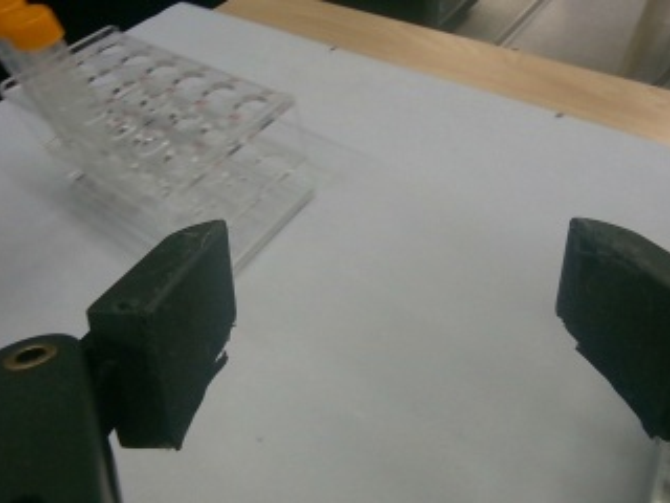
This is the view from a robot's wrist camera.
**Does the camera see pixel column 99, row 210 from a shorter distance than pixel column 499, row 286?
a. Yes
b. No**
b

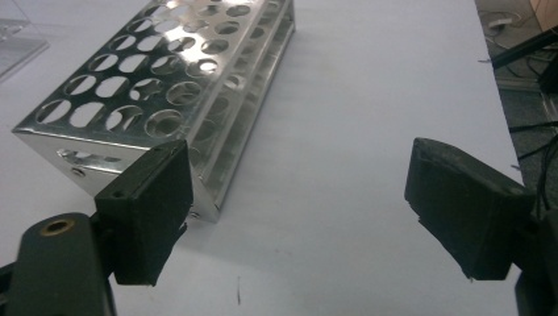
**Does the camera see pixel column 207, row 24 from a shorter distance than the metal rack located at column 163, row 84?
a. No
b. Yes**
a

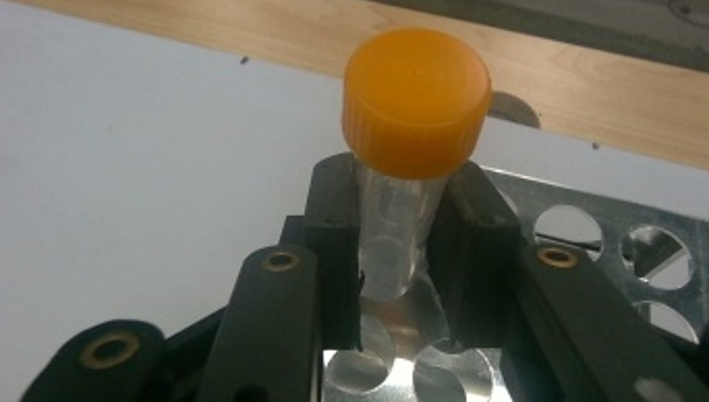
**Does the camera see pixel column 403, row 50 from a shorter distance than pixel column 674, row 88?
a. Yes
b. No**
a

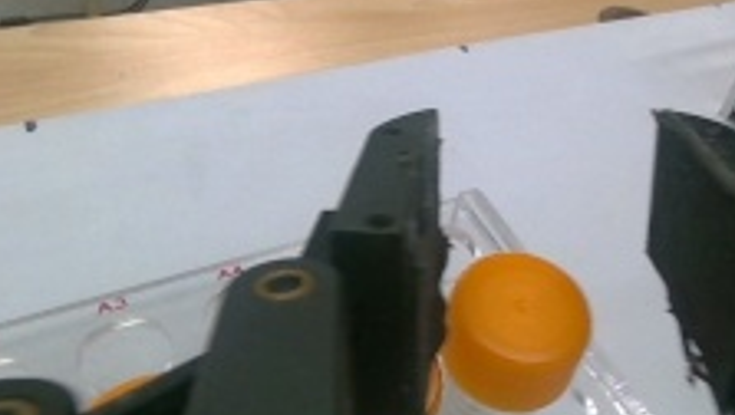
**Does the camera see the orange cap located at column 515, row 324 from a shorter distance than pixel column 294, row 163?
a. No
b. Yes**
b

